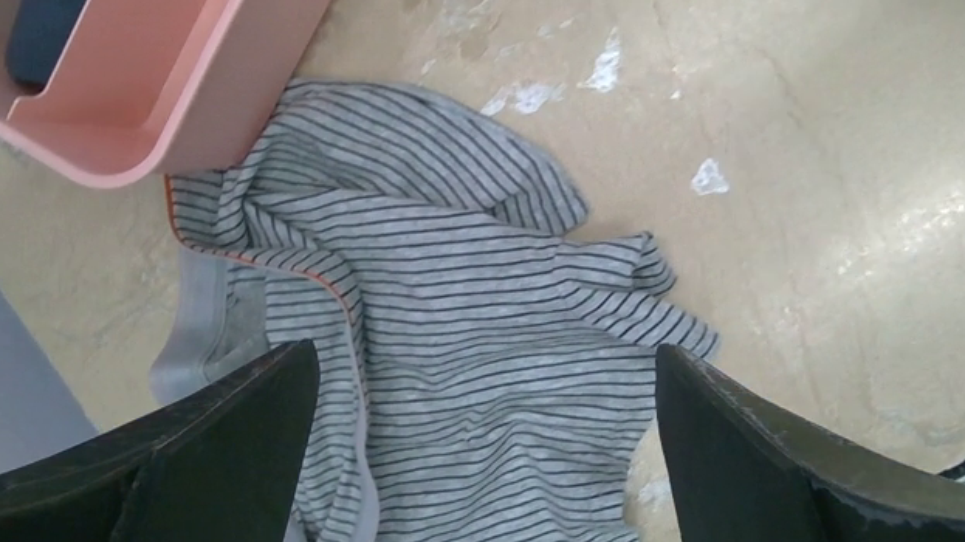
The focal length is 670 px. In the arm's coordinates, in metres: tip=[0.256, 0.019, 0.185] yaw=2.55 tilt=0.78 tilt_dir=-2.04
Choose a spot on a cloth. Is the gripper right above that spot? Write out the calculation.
Cloth: pixel (391, 214)
Going straight down, the gripper lands at: (537, 281)
Gap right in the picture ≈ -0.067 m
Gap up in the picture ≈ 0.028 m
Picture right, in the arm's axes = (cos(yaw), sin(yaw)) = (cos(2.55), sin(2.55)) = (-0.830, 0.558)
Picture up, in the arm's axes = (-sin(yaw), cos(yaw)) = (-0.558, -0.830)
Move = gap right * picture right + gap up * picture up = -0.067 * (-0.830, 0.558) + 0.028 * (-0.558, -0.830) = (0.040, -0.061) m
Goal = tip + move = (0.256, 0.019) + (0.040, -0.061) = (0.296, -0.042) m
Length of the move = sqrt(0.040^2 + (-0.061)^2) = 0.073 m
Lined up (within 0.02 m)? 0.073 >= 0.02, so no
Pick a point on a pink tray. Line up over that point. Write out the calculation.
Pink tray: pixel (222, 27)
Going straight down, the gripper lands at: (537, 281)
Gap right in the picture ≈ -0.108 m
Gap up in the picture ≈ 0.096 m
Picture right, in the arm's axes = (cos(yaw), sin(yaw)) = (cos(2.55), sin(2.55)) = (-0.830, 0.558)
Picture up, in the arm's axes = (-sin(yaw), cos(yaw)) = (-0.558, -0.830)
Move = gap right * picture right + gap up * picture up = -0.108 * (-0.830, 0.558) + 0.096 * (-0.558, -0.830) = (0.036, -0.140) m
Goal = tip + move = (0.256, 0.019) + (0.036, -0.140) = (0.292, -0.121) m
Length of the move = sqrt(0.036^2 + (-0.140)^2) = 0.145 m
Already lined up (within 0.02 m)? 0.145 >= 0.02, so no
